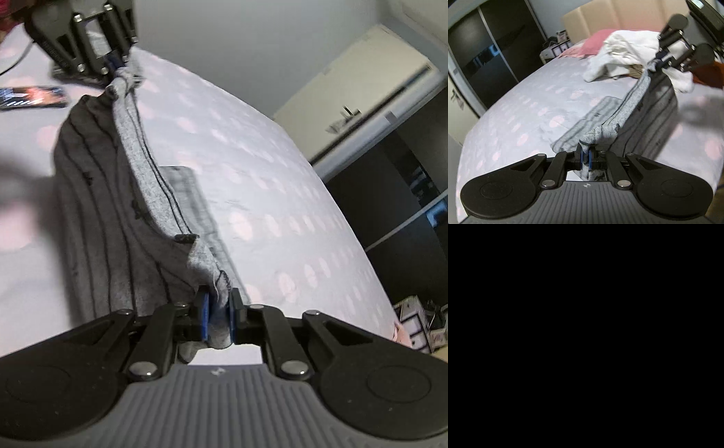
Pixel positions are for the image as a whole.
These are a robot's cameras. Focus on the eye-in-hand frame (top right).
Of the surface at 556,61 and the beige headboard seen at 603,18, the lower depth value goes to the beige headboard seen at 603,18.
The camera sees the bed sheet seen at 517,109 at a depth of 755 mm.
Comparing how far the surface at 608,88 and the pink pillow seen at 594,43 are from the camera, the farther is the pink pillow seen at 594,43.
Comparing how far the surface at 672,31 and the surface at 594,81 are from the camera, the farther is the surface at 594,81.
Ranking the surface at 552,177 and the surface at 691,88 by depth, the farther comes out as the surface at 691,88.
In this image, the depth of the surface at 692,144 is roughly 229 mm.
